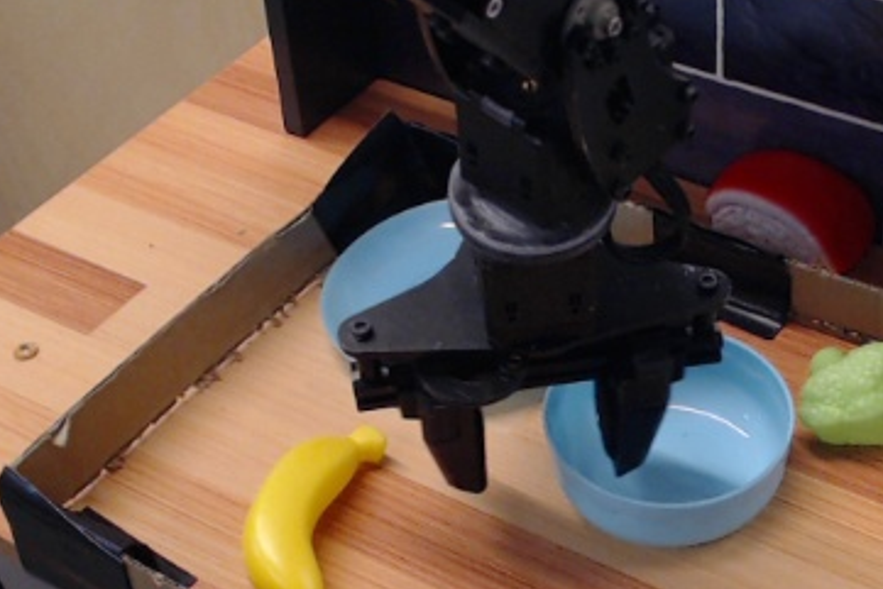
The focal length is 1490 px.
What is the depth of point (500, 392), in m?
0.404
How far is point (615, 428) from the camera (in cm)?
42.7
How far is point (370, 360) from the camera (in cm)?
37.8
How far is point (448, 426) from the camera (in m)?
0.396
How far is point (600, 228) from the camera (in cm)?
34.4
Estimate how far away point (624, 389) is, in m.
0.399
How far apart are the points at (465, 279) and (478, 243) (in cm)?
5.2
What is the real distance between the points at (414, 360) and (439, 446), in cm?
2.6
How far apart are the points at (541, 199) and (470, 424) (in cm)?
8.8
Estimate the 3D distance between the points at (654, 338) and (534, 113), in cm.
9.6
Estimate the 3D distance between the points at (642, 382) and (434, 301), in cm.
5.9
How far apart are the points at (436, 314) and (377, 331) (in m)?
0.016
